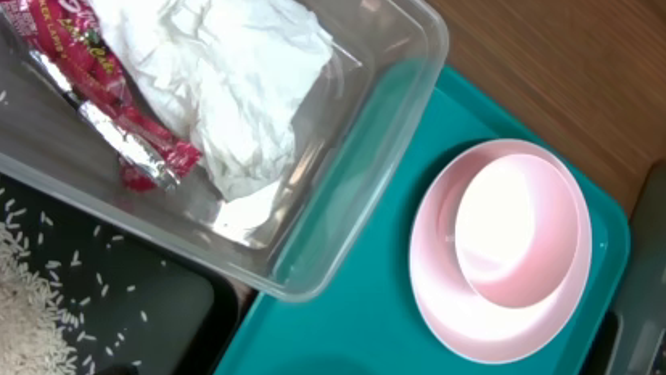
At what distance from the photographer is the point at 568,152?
46.7 centimetres

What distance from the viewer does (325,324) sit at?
39.1cm

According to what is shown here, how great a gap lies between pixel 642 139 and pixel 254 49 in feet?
1.296

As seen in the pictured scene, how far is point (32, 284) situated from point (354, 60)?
9.86 inches

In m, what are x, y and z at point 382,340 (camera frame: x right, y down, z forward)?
(0.039, 0.120, 0.406)

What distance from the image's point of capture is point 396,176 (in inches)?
16.05

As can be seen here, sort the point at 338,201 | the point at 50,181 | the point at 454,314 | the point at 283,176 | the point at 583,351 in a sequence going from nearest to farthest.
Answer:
the point at 50,181 → the point at 338,201 → the point at 283,176 → the point at 454,314 → the point at 583,351

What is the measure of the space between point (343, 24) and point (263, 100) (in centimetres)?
7.8

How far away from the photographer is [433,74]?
0.299 m

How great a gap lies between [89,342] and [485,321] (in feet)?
0.965

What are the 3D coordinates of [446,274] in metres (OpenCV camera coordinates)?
(0.092, 0.070, 0.415)

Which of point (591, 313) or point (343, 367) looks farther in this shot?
point (591, 313)

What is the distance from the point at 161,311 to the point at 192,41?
6.79 inches

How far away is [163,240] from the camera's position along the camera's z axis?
279mm

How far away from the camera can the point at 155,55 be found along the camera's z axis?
0.313m

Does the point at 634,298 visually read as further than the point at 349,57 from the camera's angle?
Yes

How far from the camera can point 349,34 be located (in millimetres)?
369

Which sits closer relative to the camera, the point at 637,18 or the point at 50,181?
the point at 50,181

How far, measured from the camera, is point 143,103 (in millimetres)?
332

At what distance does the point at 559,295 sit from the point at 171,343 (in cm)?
32.2

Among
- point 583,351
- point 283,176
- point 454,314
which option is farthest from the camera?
point 583,351

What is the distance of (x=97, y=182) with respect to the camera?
1.097 feet

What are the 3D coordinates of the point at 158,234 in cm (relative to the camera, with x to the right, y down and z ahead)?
(-8.8, 2.4, 27.9)
